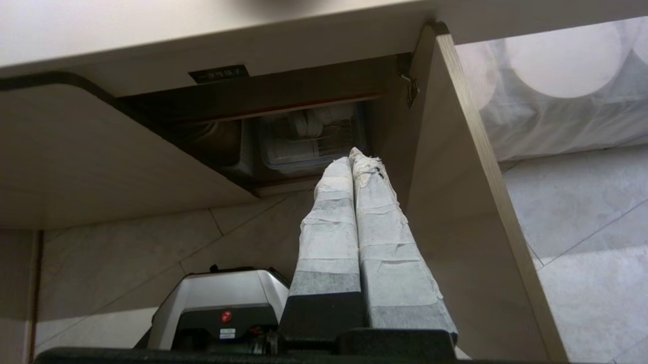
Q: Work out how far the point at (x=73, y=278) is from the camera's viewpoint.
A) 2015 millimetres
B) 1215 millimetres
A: B
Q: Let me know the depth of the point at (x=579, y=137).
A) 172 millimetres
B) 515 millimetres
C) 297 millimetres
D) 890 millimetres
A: D
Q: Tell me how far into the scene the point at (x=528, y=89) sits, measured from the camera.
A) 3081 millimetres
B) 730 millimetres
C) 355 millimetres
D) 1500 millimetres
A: B
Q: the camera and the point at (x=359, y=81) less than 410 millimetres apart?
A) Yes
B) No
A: B
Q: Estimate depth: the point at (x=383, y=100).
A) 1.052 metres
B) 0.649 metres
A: B
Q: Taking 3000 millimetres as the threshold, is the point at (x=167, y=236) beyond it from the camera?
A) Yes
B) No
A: B
